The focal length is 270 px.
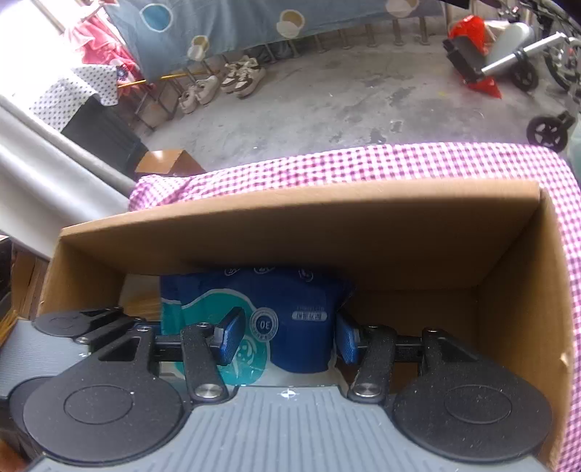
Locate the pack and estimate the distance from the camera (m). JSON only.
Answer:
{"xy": [290, 326], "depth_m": 0.136}

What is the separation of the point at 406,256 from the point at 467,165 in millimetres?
145

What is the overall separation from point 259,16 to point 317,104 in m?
0.609

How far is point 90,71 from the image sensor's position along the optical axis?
81.7cm

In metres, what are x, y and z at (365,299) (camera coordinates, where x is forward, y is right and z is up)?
(0.183, 0.054, -0.036)

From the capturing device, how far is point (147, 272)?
9.55 inches

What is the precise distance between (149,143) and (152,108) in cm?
29.0

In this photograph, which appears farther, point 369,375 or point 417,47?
point 417,47

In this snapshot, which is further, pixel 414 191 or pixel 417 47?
pixel 417 47

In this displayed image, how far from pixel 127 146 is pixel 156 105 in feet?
1.686

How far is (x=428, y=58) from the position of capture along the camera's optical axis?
2.888 feet

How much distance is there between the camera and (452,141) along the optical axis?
0.701m

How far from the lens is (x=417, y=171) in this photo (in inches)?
8.54

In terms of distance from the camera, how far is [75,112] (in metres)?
0.803

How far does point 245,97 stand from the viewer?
120.0 centimetres

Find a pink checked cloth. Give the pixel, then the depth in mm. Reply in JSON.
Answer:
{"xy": [399, 163], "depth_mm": 226}

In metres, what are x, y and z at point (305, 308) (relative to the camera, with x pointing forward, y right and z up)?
(0.137, 0.009, -0.031)

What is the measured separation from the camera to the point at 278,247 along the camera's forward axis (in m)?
0.140

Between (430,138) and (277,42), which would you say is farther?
(277,42)
